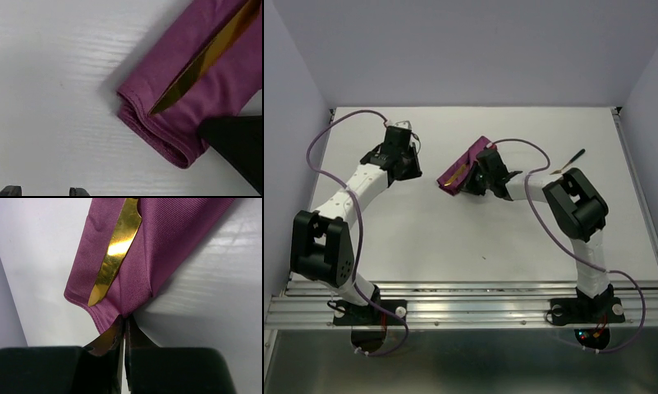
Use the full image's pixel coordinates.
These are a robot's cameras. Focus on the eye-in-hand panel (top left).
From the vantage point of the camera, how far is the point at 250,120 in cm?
26.8

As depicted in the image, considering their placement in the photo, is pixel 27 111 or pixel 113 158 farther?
pixel 113 158

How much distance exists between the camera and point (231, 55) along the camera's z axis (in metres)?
0.29

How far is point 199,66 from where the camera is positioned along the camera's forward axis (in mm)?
277

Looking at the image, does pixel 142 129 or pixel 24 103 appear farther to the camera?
pixel 142 129

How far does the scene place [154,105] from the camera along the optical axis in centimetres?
26.7

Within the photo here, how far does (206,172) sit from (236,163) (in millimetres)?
37

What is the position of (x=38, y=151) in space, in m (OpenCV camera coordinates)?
(-0.061, 0.035, 0.255)

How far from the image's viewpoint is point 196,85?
0.28 metres

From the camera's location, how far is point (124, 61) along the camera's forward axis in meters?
0.27

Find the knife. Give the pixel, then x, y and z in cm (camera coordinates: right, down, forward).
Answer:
[217, 46], at (5.6, -3.3, 28.1)

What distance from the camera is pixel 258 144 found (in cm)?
26.3

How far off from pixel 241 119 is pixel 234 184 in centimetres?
6.5

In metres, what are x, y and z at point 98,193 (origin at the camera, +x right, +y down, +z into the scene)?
(-0.023, 0.067, 0.272)

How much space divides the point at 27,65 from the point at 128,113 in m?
0.07

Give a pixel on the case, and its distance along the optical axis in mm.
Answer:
[242, 56], 290 mm

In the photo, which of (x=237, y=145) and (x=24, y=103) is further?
(x=237, y=145)

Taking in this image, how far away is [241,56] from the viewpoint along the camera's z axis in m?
0.29
